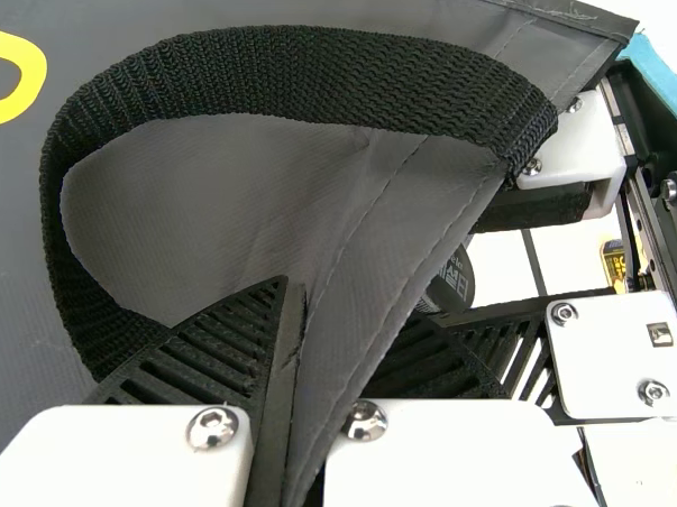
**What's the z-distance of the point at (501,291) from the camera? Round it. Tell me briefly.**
The range from the camera to the point at (501,291) is 48 cm.

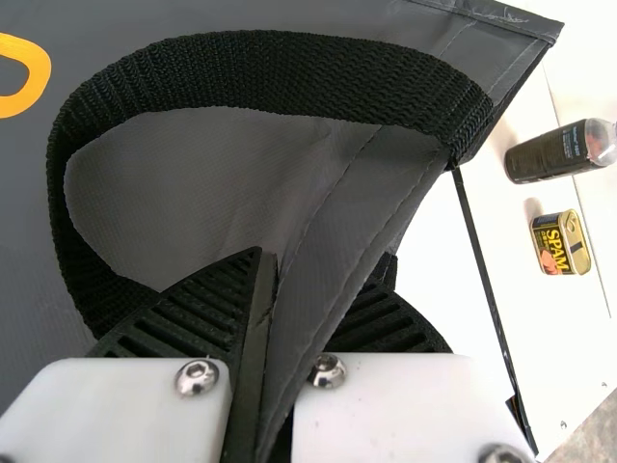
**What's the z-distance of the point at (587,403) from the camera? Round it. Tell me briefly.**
The range from the camera to the point at (587,403) is 60 cm.

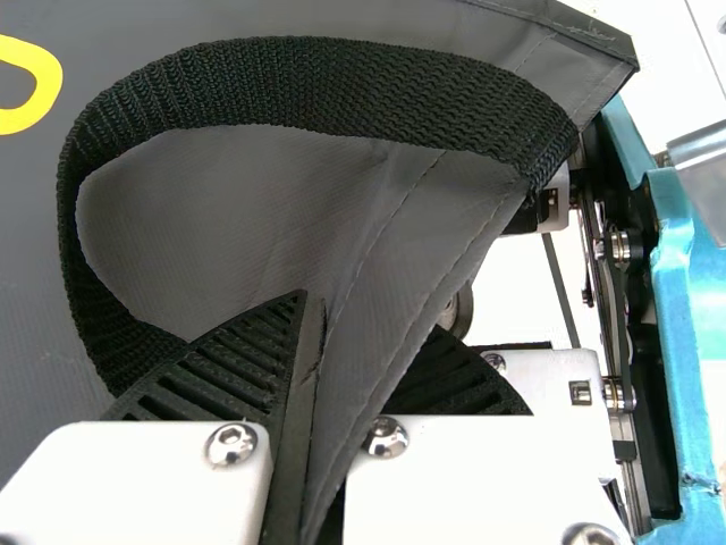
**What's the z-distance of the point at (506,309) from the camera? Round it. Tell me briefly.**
The range from the camera to the point at (506,309) is 48 cm.

